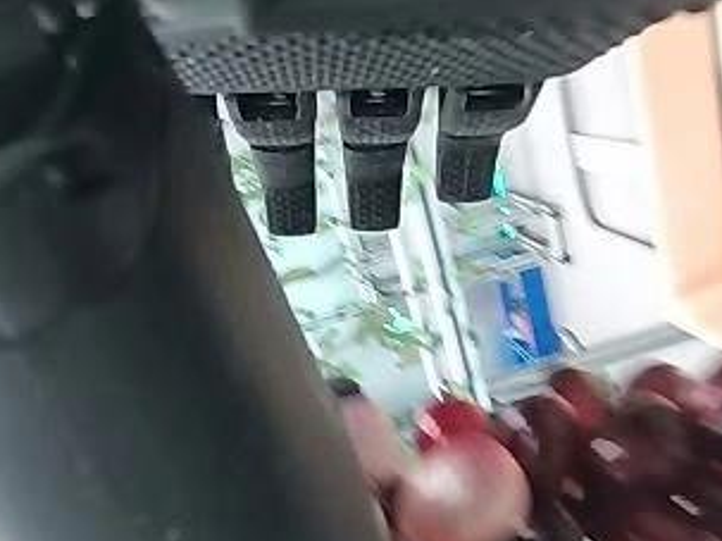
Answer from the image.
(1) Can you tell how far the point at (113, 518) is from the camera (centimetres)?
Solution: 6.4 cm
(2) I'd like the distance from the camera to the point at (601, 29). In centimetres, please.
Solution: 7.0 cm
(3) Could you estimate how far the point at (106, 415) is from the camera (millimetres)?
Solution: 60 mm
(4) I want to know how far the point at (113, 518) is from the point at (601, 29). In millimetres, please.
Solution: 64 mm
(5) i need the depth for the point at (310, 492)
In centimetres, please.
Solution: 7.8 cm
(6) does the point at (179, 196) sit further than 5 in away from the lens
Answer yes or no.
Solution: no
